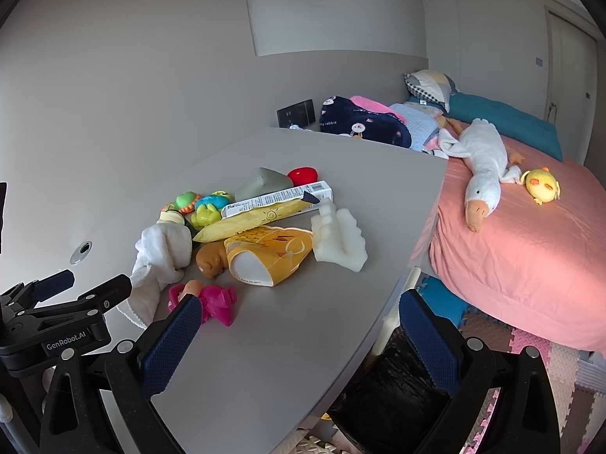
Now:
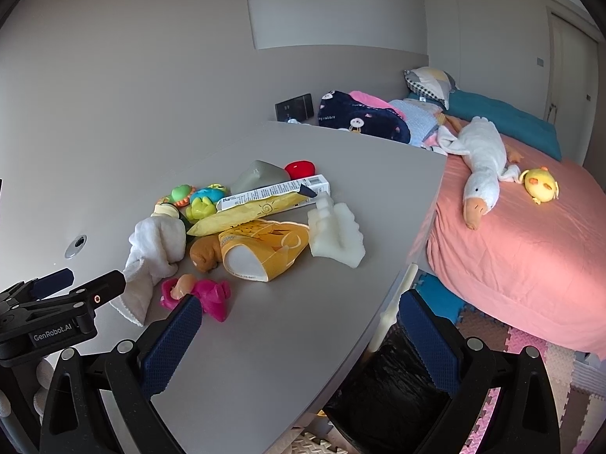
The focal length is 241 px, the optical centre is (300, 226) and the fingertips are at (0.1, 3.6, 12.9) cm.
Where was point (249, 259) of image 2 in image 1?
[255, 265]
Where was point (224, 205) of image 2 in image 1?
[228, 212]
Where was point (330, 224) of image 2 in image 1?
[333, 230]
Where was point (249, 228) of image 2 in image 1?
[254, 234]
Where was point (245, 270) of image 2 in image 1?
[251, 276]
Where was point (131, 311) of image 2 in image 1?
[138, 316]
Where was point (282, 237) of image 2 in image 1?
[286, 243]
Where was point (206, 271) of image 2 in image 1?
[212, 277]
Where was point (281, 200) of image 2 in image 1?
[285, 206]
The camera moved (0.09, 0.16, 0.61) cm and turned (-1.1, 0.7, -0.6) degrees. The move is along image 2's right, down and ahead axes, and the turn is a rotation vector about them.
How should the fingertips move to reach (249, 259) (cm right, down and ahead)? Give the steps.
Same point in image 1: (255, 265)
Lens distortion: small
Corrected for the turn = (255, 265) rotated by (1.1, -0.7, 0.6) degrees = (252, 260)
Shift in x = 252 - 249 = 3 px, too small to triangulate
Estimated depth ~ 20.1 cm
Right of the camera = (x - centre x) * depth / focal length = (249 - 300) * 20.1 / 241 = -4.3 cm
Down from the camera = (y - centre y) * depth / focal length = (259 - 226) * 20.1 / 241 = 2.8 cm
From the fingertips = (right, down, depth) - fingertips = (-4.3, 2.8, 20.1) - (0.1, 3.6, 12.9) = (-4.4, -0.8, 7.2) cm
Between the fingers? no
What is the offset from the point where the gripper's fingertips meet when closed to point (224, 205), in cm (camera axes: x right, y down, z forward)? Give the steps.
Same point in image 1: (228, 212)
Lens distortion: small
Corrected for the turn = (228, 212) rotated by (1.1, -0.7, 0.6) degrees = (225, 207)
Shift in y = 207 - 205 = 2 px, too small to triangulate
Estimated depth ~ 29.4 cm
Right of the camera ~ -9.7 cm
Down from the camera ~ -2.7 cm
From the fingertips = (right, down, depth) - fingertips = (-9.7, -2.7, 29.4) - (0.1, 3.6, 12.9) = (-9.8, -6.3, 16.5) cm
Between the fingers? no
